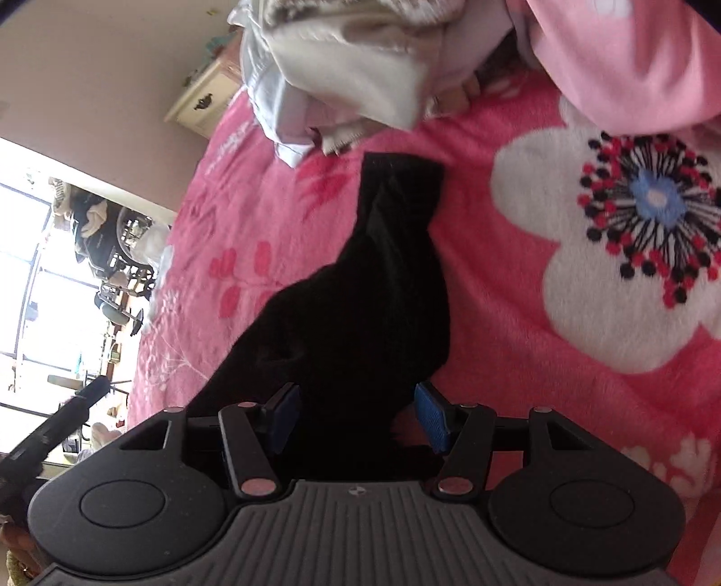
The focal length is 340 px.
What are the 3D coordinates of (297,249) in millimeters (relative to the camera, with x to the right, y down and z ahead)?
(-64, -64, 342)

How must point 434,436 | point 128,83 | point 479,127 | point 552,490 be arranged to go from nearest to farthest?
point 552,490
point 434,436
point 479,127
point 128,83

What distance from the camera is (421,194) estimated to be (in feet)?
0.785

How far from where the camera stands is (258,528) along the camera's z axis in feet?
0.146

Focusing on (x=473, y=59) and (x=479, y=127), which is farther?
(x=479, y=127)

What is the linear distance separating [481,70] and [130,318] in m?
2.296

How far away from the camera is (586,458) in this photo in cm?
5.7

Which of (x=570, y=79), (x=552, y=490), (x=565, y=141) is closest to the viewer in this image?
(x=552, y=490)

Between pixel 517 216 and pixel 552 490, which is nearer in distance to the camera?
pixel 552 490

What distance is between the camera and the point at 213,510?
0.048m

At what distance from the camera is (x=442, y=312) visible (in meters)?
0.209

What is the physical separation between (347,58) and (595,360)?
27.4cm

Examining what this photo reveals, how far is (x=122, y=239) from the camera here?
1.532 meters

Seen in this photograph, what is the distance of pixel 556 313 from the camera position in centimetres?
17.0

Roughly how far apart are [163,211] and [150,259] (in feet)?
0.938

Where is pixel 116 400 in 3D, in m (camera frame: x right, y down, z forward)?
(-1.938, 0.719, 2.113)

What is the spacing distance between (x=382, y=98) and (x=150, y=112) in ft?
5.115

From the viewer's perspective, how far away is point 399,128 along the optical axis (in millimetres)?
270

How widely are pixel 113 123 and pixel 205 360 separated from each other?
4.748 feet

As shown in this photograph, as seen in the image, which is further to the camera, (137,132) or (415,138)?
(137,132)

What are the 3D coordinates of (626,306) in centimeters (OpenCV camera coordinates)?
(14.9, -0.2, 14.4)

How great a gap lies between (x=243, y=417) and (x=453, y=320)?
155mm

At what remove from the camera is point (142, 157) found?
1202 millimetres
